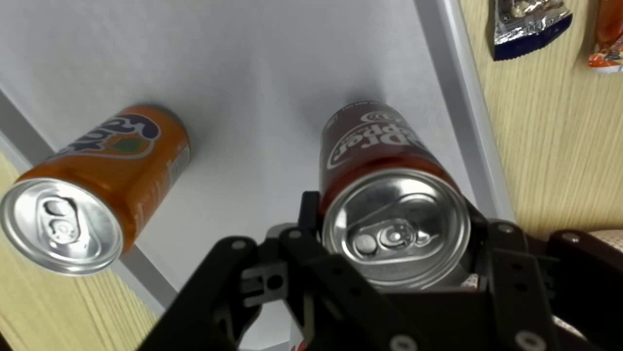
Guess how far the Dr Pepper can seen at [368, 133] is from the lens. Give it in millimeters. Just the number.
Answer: 164
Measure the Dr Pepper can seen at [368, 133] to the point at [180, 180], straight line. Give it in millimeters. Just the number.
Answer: 165
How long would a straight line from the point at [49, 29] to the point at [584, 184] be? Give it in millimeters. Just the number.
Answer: 388
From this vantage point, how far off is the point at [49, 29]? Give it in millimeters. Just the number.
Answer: 220
